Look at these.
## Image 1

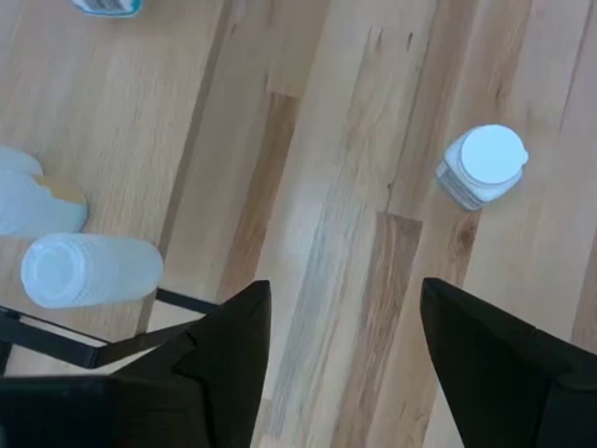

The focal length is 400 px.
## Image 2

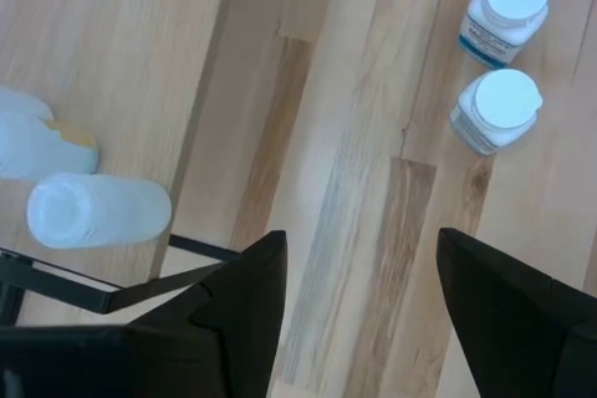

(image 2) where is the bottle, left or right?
right
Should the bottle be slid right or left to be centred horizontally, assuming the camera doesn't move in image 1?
right
